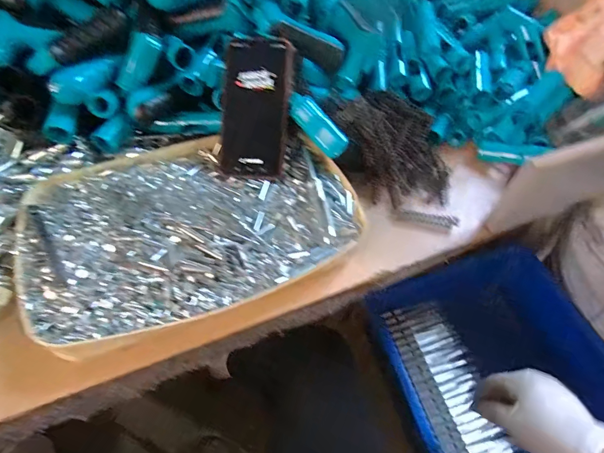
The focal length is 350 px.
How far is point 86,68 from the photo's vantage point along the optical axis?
436mm

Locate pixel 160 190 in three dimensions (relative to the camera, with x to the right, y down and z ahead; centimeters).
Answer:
(-16.1, -4.1, 40.1)

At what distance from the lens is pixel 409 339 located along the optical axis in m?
0.593

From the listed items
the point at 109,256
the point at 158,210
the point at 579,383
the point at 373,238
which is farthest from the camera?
the point at 579,383

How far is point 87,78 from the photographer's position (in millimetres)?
439

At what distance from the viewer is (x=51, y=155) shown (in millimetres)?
446

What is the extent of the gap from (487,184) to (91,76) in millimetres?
546

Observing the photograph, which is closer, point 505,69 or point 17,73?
point 17,73

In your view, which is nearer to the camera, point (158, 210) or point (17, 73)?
point (158, 210)

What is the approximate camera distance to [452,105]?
55.3 centimetres

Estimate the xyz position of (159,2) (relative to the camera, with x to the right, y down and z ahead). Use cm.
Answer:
(-18.1, -28.5, 45.2)

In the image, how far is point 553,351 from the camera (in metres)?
0.552

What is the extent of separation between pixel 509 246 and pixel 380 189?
12.09 inches

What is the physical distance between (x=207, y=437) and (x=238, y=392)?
0.116m

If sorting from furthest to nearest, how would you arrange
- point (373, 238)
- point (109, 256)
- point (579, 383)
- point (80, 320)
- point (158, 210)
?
point (579, 383) → point (373, 238) → point (158, 210) → point (109, 256) → point (80, 320)

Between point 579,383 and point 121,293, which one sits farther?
point 579,383

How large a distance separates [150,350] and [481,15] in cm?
75.1

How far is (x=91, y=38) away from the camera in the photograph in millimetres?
424

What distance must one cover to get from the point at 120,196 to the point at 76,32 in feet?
0.690

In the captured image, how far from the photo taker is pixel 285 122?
0.412 meters

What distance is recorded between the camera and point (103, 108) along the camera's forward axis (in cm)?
44.3

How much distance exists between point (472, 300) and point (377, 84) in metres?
0.410

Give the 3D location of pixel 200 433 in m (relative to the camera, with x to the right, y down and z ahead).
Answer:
(-0.228, 0.466, 0.787)
